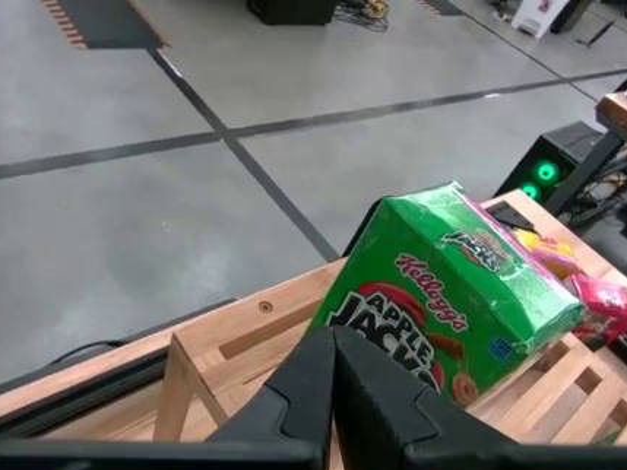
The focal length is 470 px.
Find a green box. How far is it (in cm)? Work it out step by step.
Position in the image: (443, 291)
Edge pixels: (359, 240), (544, 344)
Apparent size = sqrt((544 - 359)**2 + (344 - 240)**2) = 212 px
True size ~ 7.4 cm
Distance = focal length * true size / apparent size = 470 * 7.4 / 212 = 16.4 cm
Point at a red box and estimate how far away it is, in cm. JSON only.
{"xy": [613, 316], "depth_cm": 47.5}
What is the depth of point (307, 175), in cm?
215.8
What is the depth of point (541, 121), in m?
3.39
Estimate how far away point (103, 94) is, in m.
2.13
